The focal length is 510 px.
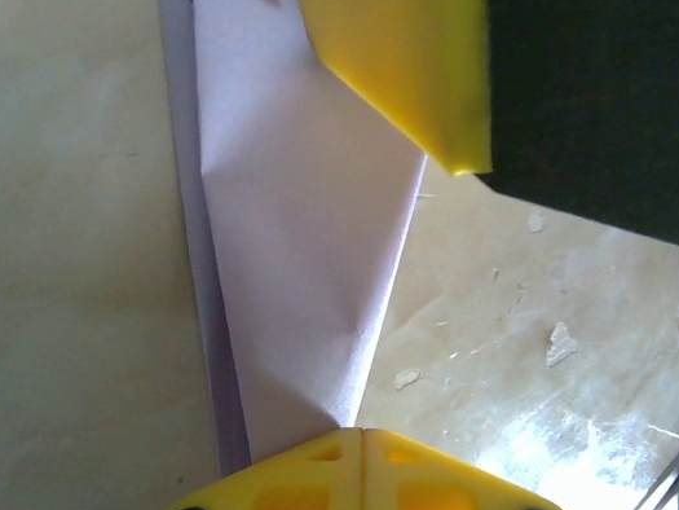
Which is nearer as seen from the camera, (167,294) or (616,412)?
(167,294)

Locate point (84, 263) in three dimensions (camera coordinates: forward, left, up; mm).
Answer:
(72, 35, -1)

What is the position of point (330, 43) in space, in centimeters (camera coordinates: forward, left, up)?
(7.6, 0.1, 3.1)

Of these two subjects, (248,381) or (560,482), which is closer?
(248,381)

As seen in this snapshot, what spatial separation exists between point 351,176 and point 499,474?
102mm

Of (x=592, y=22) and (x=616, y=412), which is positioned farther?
(x=616, y=412)

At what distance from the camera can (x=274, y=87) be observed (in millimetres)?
81

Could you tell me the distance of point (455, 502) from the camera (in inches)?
2.75

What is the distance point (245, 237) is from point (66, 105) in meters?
0.030

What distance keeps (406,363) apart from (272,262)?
0.145 ft

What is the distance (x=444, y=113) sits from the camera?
0.059 m

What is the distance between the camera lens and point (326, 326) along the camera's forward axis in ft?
0.305

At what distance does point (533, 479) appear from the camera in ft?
0.504

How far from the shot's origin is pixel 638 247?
0.559ft

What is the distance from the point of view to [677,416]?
221mm

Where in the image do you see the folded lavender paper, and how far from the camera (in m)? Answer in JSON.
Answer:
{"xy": [296, 240], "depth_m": 0.087}

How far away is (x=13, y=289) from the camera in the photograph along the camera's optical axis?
0.067 m

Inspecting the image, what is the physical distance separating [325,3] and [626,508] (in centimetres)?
22.8
